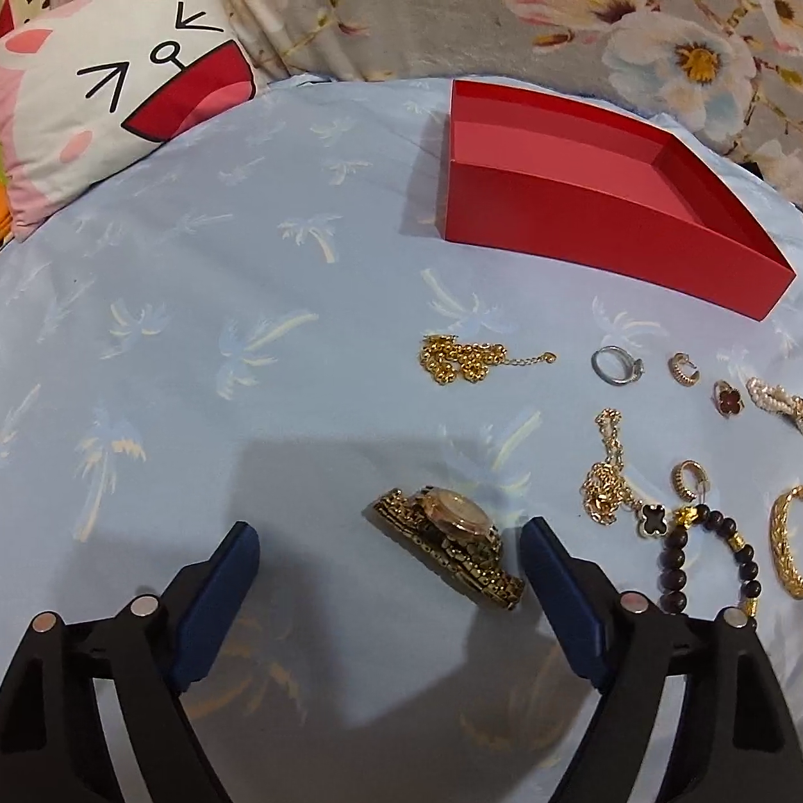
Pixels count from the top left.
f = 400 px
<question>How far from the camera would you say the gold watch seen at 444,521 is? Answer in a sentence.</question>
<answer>The gold watch seen at 444,521 is at a depth of 4.2 inches.</answer>
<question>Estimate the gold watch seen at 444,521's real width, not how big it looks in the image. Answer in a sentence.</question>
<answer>In reality, the gold watch seen at 444,521 is 0.8 inches wide.</answer>
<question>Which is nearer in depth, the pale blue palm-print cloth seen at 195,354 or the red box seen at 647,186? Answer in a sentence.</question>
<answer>Of the two, the pale blue palm-print cloth seen at 195,354 and the red box seen at 647,186, the one nearest the camera is the pale blue palm-print cloth.</answer>
